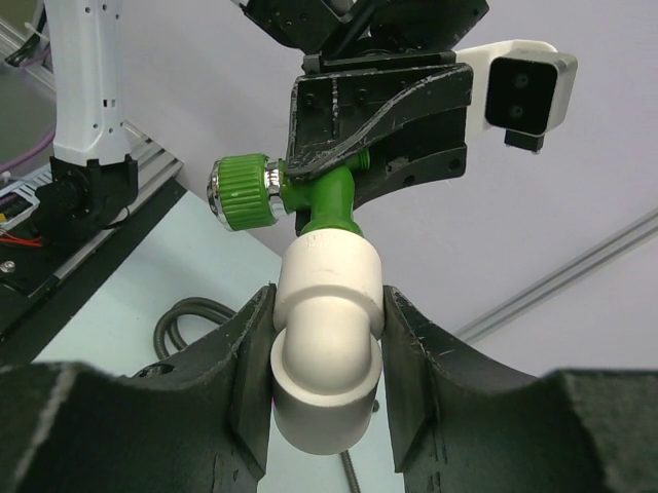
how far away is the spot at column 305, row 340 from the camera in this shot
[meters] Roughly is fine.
0.11 meters
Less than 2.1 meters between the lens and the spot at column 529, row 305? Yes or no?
yes
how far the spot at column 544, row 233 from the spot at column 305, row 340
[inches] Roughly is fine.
31 inches
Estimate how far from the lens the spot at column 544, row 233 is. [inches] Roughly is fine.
31 inches
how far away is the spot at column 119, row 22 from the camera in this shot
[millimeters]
421 millimeters
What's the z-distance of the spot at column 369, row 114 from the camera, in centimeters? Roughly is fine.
22 centimeters
